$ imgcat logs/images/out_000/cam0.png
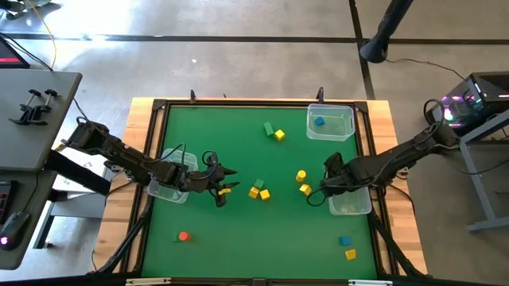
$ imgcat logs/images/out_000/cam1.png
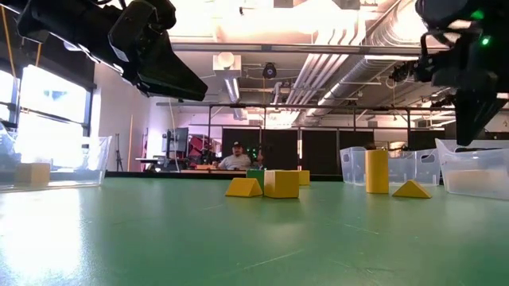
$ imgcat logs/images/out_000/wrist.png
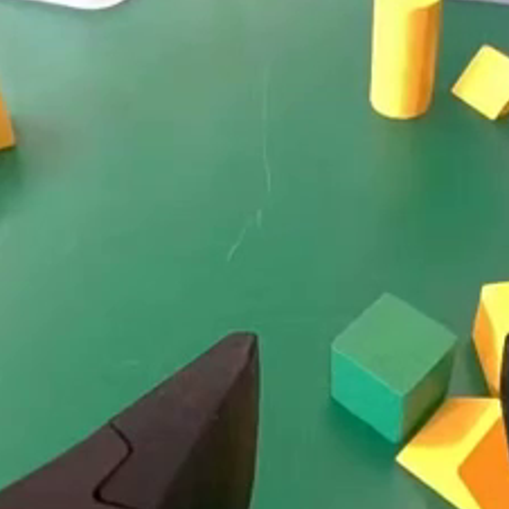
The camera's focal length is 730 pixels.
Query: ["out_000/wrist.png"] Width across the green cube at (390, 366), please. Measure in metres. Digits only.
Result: 0.039
